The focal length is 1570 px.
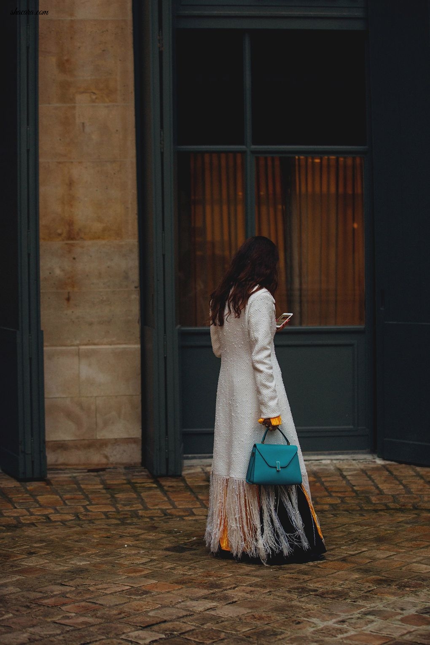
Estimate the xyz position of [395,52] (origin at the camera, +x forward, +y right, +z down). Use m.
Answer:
(13.46, 1.54, -2.31)

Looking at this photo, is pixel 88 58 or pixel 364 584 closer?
pixel 364 584

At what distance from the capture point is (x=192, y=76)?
46.4 ft

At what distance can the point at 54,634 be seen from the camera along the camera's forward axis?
280 inches

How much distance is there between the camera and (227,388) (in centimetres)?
941

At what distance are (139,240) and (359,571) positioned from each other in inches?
221

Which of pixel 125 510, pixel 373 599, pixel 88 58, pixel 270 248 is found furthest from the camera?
pixel 88 58

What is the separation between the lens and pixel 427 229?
1327 cm

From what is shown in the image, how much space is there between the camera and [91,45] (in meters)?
13.5

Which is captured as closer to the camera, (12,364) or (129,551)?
(129,551)

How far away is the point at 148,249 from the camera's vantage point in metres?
13.5

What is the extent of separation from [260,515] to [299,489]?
0.97 ft

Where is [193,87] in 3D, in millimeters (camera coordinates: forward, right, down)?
(14163, -192, -2118)

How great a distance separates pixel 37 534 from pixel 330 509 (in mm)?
2256

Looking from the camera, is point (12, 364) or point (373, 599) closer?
point (373, 599)

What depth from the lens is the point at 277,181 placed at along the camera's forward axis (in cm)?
1439

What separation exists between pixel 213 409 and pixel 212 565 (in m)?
4.99

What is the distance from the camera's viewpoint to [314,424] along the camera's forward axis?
46.6 feet

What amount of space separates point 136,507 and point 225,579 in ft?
10.2

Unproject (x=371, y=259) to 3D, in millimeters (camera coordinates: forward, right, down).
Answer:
(14229, 1415, -573)

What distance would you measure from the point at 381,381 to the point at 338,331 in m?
0.68

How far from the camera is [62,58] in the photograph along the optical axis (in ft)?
44.5

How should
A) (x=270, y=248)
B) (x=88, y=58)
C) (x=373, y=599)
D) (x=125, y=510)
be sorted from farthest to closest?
(x=88, y=58)
(x=125, y=510)
(x=270, y=248)
(x=373, y=599)
